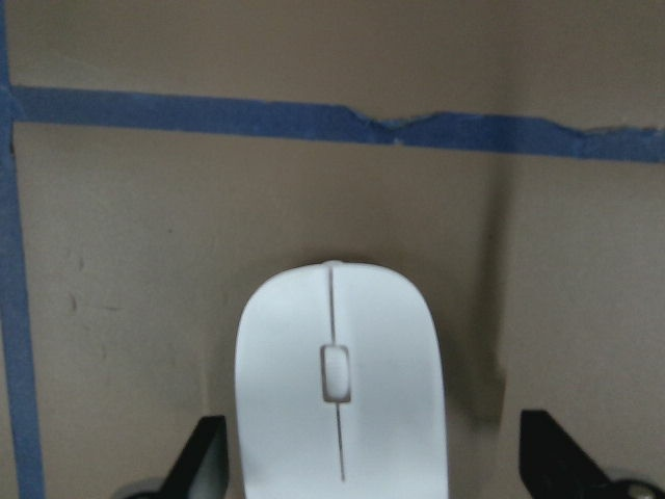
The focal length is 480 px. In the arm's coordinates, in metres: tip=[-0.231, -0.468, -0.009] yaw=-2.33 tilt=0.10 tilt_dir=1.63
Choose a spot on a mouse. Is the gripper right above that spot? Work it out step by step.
Mouse: pixel (340, 410)
Spot straight below the gripper: (371, 426)
Gap right in the image ≈ -0.008 m
Gap up in the image ≈ 0.020 m
Image right, in the arm's axes = (cos(yaw), sin(yaw)) = (cos(-2.33), sin(-2.33)) = (-0.688, -0.725)
Image up, in the arm's axes = (-sin(yaw), cos(yaw)) = (0.725, -0.688)
Move = gap right × image right + gap up × image up = -0.008 × (-0.688, -0.725) + 0.020 × (0.725, -0.688) = (0.020, -0.008) m
Target = tip + move = (-0.231, -0.468) + (0.020, -0.008) = (-0.211, -0.476) m
Distance to move = √(0.020² + (-0.008)²) = 0.022 m
Lined up (within 0.02 m)? 0.022 ≥ 0.02, so no
